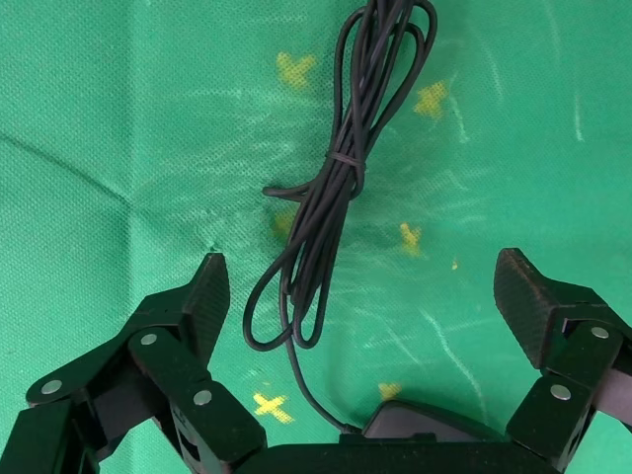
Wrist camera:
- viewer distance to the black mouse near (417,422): 7.7 inches
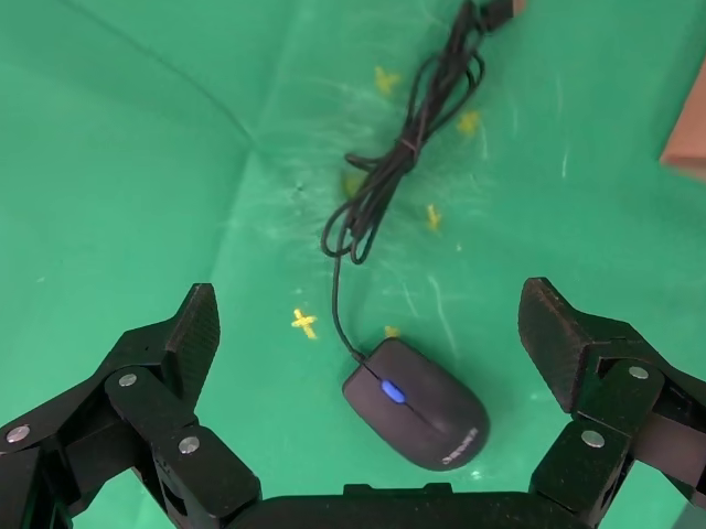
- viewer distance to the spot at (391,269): 11.5 inches
